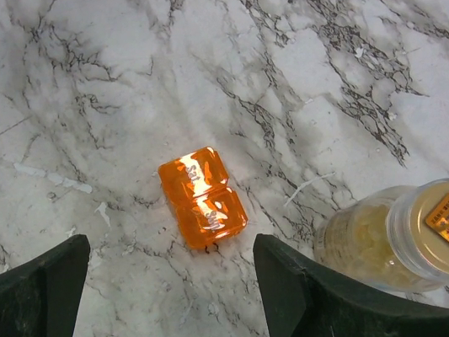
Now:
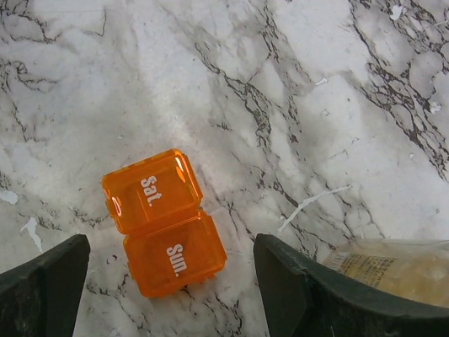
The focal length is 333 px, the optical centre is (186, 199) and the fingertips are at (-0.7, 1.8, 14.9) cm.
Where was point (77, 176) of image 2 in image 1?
[135, 172]
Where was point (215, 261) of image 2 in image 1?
[239, 221]
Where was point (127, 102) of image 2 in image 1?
[170, 119]
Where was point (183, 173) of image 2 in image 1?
[215, 162]
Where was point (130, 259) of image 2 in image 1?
[180, 222]
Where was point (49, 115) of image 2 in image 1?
[114, 130]
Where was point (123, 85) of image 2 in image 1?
[166, 108]
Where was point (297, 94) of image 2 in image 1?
[292, 110]
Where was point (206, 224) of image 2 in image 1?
[232, 197]
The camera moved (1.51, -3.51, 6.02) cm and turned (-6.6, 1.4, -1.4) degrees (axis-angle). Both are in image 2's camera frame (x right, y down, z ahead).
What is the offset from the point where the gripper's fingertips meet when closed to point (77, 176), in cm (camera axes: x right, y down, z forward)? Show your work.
Match in image 1: (135, 172)
Lens distortion: small
With the camera's turn undone = (135, 172) rotated by (6.6, -1.4, 1.4) degrees = (127, 131)
Disparity in x = 127 - 77 = 50 px
Pixels from centre = 127 - 186 = -59 px
Depth = (focal length · move right - pixels from centre · move ahead) / disparity = (333 · 1.51 - (-59) · 6.02) / 50 = (502.83 - (-355.18)) / 50 = 858.01 / 50 = 17.2 cm
Right of the camera = (x - centre x) · depth / focal length = (77 - 186) · 17.2 / 333 = -5.6 cm
Down from the camera = (y - centre y) · depth / focal length = (176 - 199) · 17.2 / 333 = -1.2 cm
From the fingertips = (right, down, depth) - fingertips = (-5.6, -1.2, 17.2) - (-0.7, 1.8, 14.9) = (-4.9, -3.0, 2.3) cm
Is that point where the fingertips would close? no
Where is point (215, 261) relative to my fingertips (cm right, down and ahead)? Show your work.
Match in image 1: (239, 221)
Lens distortion: small
With the camera's turn undone = (239, 221) rotated by (6.6, -1.4, 1.4) degrees = (231, 184)
Disparity in y = 184 - 261 = -77 px
Pixels from centre = 184 - 199 = -15 px
Depth = (focal length · move down - pixels from centre · move ahead) / disparity = (333 · (-3.51) - (-15) · 6.02) / (-77) = (-1168.83 - (-90.3)) / (-77) = -1078.53 / (-77) = 14.0 cm
Right of the camera = (x - centre x) · depth / focal length = (215 - 186) · 14.0 / 333 = 1.2 cm
Down from the camera = (y - centre y) · depth / focal length = (261 - 199) · 14.0 / 333 = 2.6 cm
From the fingertips = (right, down, depth) - fingertips = (1.2, 2.6, 14.0) - (-0.7, 1.8, 14.9) = (1.9, 0.8, -0.9) cm
Is that point where the fingertips would close? yes
